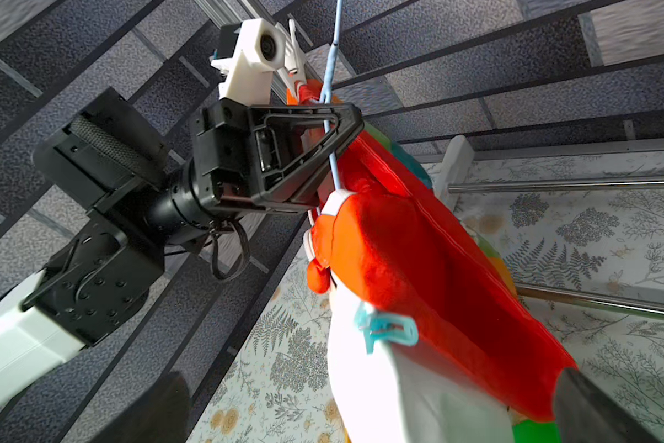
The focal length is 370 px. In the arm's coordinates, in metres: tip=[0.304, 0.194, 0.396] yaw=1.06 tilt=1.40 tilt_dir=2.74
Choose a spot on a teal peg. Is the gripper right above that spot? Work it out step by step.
Teal peg: at (384, 329)
Going straight down, the gripper lands: below the picture
Offset right in the picture ≈ -0.047 m
Offset up in the picture ≈ 0.075 m
Picture right, in the arm's axes = (cos(yaw), sin(yaw)) = (cos(1.06), sin(1.06)) = (0.489, 0.872)
Picture up, in the arm's axes = (-sin(yaw), cos(yaw)) = (-0.872, 0.489)
Move = offset right × picture right + offset up × picture up = -0.047 × (0.489, 0.872) + 0.075 × (-0.872, 0.489) = (-0.088, -0.004) m
Goal = tip + move = (0.304, 0.194) + (-0.088, -0.004) = (0.216, 0.190) m
Length of the move = √((-0.088)² + (-0.004)²) = 0.088 m
Lined up (within 0.02 m)? 0.088 ≥ 0.02, so no
